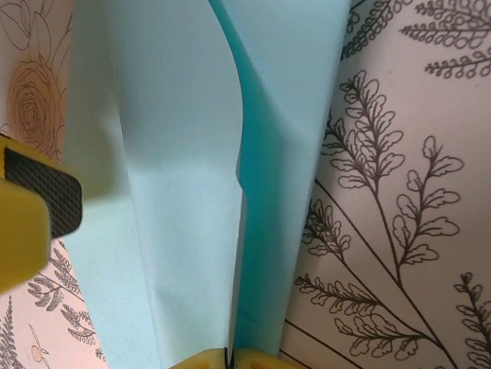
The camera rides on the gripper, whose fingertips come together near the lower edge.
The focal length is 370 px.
Q1. need to line up on the light-blue paper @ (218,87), how much each way
[cm] Just the number. Use signs: + is right and up.
A1. [-0.2, 6.5]

Q2. How far ahead along the tool axis is the light-blue paper from the TCP (cm)? Just the number.
A2. 2.1

